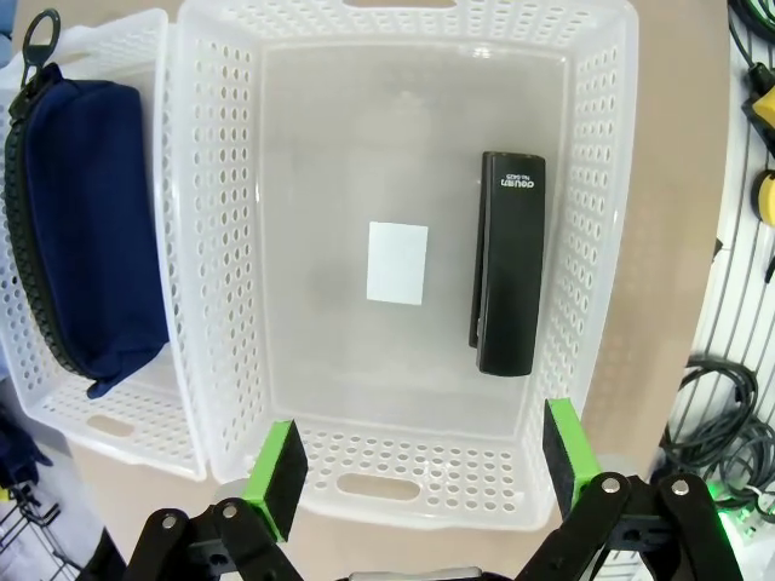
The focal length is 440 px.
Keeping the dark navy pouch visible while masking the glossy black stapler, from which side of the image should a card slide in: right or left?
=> right
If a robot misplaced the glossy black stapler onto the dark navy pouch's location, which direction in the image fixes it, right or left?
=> right
